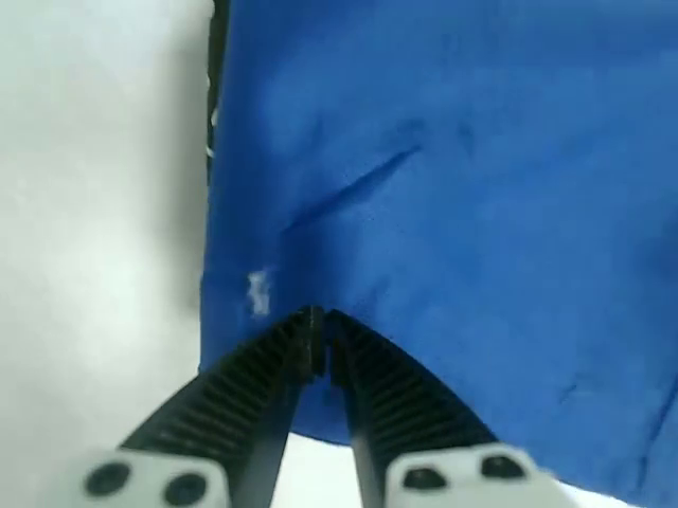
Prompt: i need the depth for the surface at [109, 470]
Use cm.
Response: Around 7.4 centimetres.

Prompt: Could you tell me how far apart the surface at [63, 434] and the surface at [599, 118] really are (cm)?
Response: Around 25.9 centimetres, point to point.

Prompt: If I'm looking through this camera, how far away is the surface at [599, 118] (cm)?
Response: Maybe 19.0 centimetres.

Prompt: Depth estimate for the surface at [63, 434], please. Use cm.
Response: I'd estimate 20.7 centimetres.

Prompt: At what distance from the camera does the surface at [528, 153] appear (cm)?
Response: It's roughly 18.9 centimetres from the lens.

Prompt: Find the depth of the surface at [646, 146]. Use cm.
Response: Roughly 19.4 centimetres.

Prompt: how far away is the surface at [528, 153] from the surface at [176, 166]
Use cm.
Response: I get 13.9 centimetres.

